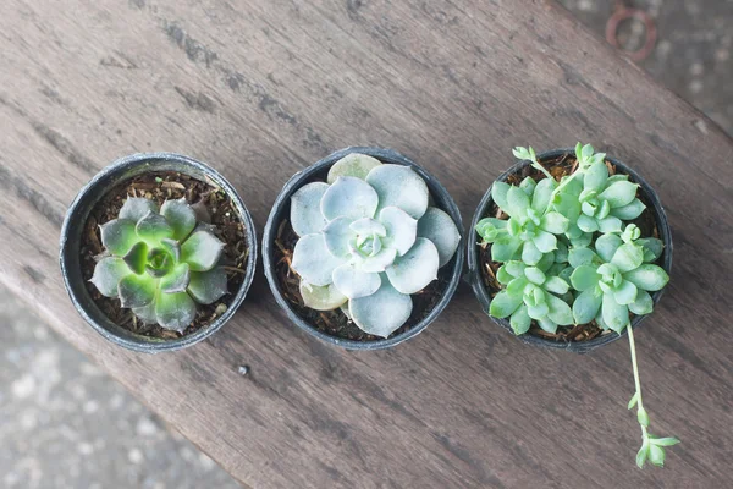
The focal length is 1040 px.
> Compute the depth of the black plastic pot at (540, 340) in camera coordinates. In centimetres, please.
Approximately 44.0 cm.
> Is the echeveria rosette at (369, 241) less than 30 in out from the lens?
Yes.
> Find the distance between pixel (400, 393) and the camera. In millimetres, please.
Approximately 493 mm.
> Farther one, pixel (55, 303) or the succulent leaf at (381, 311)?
Pixel (55, 303).
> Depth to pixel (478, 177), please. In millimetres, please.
Approximately 488 mm.
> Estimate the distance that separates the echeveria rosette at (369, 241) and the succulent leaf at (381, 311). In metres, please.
Approximately 0.031 m.
